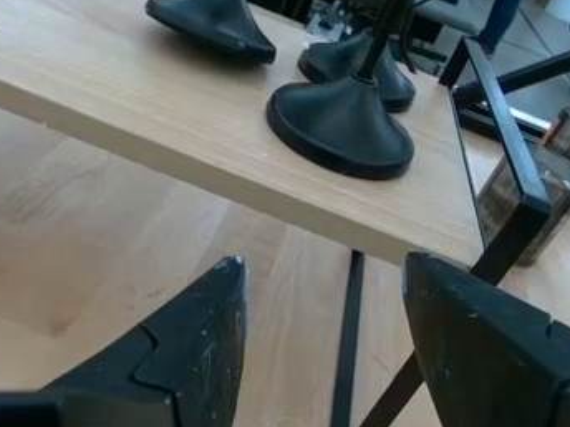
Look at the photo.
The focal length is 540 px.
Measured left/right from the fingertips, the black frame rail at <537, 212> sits 7.4cm to the right.
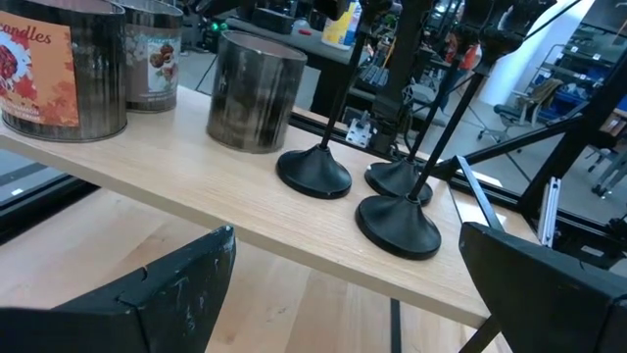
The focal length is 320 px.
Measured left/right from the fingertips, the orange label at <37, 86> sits 18.4cm to the left.
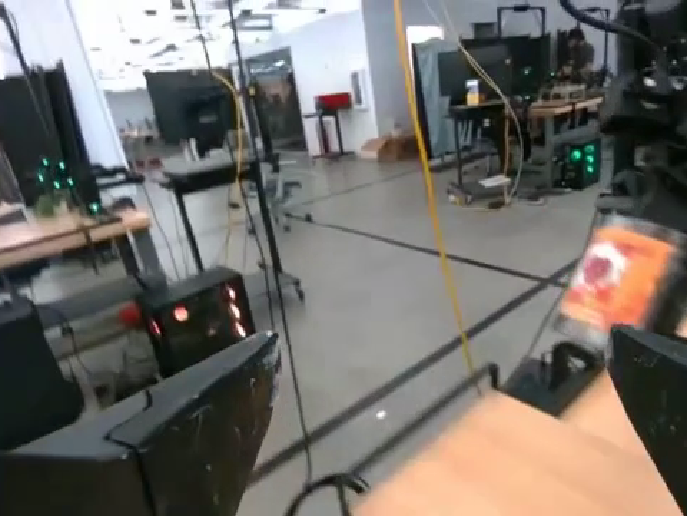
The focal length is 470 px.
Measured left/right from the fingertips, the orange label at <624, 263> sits 13.6cm to the right.
